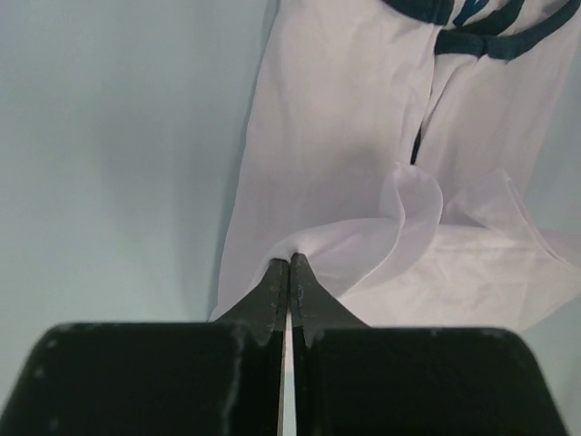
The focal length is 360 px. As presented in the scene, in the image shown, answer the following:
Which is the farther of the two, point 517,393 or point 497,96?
point 497,96

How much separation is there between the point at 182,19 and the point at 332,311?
0.602ft

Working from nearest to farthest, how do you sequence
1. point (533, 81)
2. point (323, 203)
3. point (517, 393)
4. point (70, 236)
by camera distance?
point (517, 393) → point (70, 236) → point (323, 203) → point (533, 81)

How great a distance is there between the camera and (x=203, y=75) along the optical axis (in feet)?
0.666

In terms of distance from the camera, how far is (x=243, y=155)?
0.217 m

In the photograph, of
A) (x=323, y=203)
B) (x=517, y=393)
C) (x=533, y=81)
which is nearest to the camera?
(x=517, y=393)

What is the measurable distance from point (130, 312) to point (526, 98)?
33.3 centimetres

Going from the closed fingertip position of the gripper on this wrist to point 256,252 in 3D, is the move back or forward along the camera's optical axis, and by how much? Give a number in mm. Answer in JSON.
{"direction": "forward", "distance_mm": 79}

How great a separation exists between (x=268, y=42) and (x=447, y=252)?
184mm

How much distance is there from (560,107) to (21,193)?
0.400m

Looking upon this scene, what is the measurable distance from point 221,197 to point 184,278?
0.056m

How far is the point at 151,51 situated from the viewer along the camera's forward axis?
0.192m

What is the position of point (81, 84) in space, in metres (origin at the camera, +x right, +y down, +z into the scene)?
(-0.110, -0.069, 0.185)

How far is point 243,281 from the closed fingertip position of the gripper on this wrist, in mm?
89

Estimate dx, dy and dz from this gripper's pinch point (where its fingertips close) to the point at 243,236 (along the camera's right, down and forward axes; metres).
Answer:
(-0.029, -0.006, 0.077)

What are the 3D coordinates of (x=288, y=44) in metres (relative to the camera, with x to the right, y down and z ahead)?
(-0.003, -0.101, 0.207)

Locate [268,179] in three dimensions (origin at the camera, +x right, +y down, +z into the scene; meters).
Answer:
(-0.015, -0.024, 0.224)

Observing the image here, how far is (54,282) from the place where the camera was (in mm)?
200

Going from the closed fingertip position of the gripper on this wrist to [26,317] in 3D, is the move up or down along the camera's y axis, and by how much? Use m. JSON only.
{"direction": "down", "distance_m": 0.039}

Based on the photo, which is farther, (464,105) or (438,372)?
(464,105)

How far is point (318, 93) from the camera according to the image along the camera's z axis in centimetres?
21.9

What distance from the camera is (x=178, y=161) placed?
0.207m

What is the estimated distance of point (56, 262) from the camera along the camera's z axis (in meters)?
0.197

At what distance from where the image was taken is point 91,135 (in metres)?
0.191

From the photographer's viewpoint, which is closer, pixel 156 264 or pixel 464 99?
pixel 156 264

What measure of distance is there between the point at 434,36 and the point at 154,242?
0.212m

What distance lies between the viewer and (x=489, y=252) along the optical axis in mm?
260
